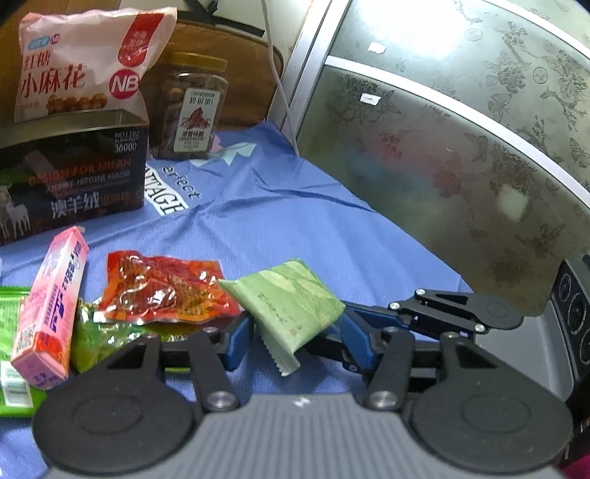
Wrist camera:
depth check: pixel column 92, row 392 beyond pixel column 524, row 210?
No
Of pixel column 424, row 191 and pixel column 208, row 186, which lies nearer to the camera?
Pixel column 208, row 186
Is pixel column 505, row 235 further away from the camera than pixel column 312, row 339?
Yes
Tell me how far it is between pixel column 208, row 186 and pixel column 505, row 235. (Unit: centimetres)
49.4cm
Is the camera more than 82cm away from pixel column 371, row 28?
No
